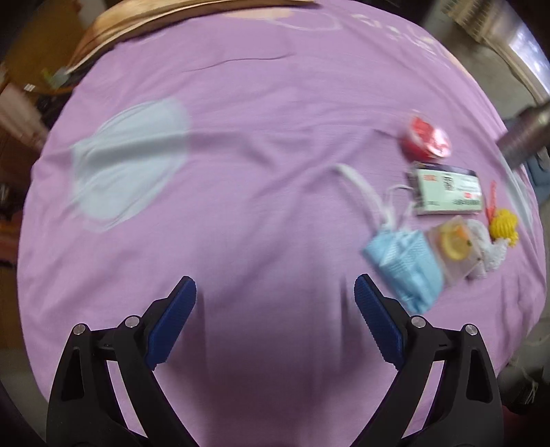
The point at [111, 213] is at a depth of 0.143m.
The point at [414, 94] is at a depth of 0.209m.
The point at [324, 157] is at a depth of 0.163m.
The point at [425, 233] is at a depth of 0.153m.
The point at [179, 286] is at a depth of 0.102m.
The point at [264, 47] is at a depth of 0.215m.
